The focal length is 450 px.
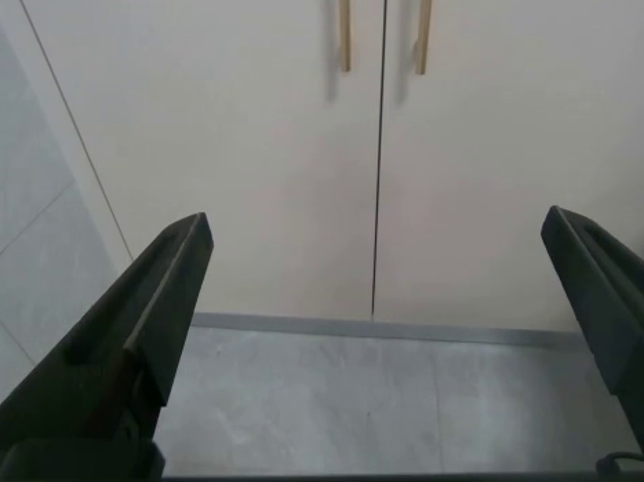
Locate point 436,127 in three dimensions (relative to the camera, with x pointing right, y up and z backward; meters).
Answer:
(0.139, 0.138, -0.541)

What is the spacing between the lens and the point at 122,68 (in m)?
0.542

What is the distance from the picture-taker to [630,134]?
512 mm

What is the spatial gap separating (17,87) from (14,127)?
48 millimetres

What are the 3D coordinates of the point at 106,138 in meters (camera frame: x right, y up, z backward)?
(-0.286, 0.136, -0.605)

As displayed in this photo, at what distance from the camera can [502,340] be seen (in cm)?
84.8

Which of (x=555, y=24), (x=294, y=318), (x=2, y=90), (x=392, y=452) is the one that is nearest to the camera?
(x=555, y=24)

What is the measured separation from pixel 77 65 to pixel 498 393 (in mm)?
812

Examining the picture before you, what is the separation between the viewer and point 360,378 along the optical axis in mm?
820

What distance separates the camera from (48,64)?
550 millimetres

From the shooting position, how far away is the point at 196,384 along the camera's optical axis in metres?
0.820

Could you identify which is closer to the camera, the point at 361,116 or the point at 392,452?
the point at 361,116

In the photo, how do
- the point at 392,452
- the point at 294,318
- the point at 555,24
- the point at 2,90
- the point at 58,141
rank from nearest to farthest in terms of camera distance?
1. the point at 555,24
2. the point at 2,90
3. the point at 58,141
4. the point at 392,452
5. the point at 294,318

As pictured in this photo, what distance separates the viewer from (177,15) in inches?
19.51

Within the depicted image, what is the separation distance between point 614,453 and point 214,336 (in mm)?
733

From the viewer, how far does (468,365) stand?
0.824 meters

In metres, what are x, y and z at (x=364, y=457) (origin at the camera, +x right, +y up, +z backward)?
(0.067, -0.350, -0.705)

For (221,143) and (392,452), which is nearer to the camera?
(221,143)

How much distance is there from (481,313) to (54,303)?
0.652 metres

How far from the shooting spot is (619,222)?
59.2 cm

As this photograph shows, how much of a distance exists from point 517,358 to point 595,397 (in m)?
0.143

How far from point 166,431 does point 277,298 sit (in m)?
0.291
